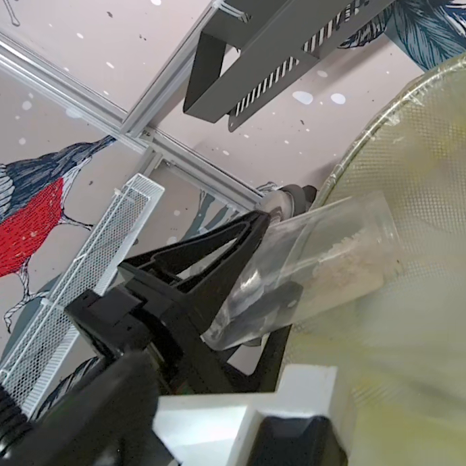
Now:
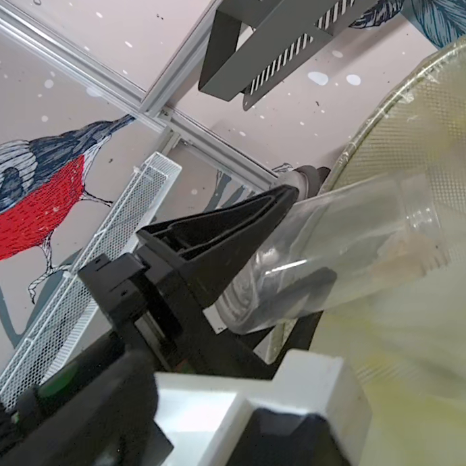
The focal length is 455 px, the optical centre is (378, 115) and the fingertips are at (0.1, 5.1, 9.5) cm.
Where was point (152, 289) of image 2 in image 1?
[155, 321]
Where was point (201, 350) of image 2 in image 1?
[198, 371]
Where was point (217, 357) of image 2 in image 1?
[212, 375]
